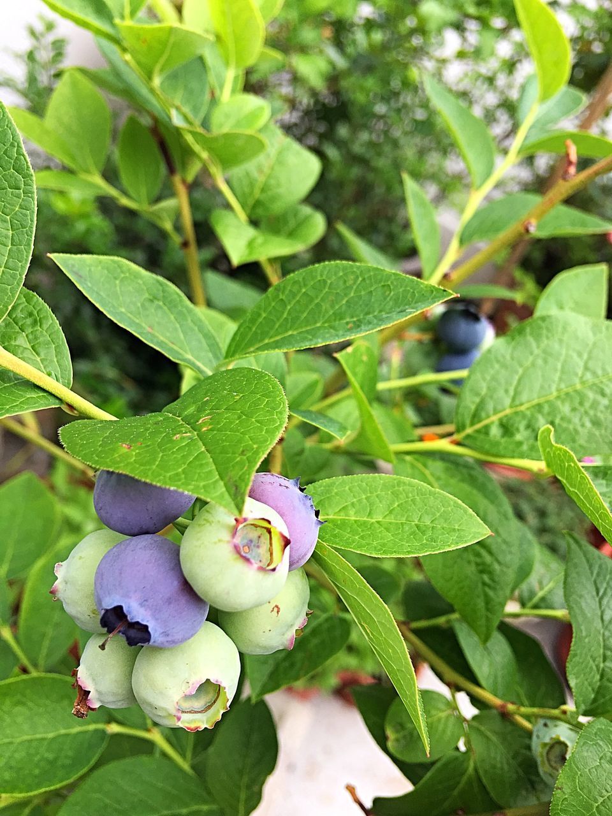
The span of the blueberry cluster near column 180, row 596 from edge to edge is 1.3 inches.
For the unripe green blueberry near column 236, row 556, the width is 0.5 inches.
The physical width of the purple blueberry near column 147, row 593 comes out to 0.6 inches.
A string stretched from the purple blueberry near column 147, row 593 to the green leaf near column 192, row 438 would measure 0.8 inches.
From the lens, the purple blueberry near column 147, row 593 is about 4.1 inches away.
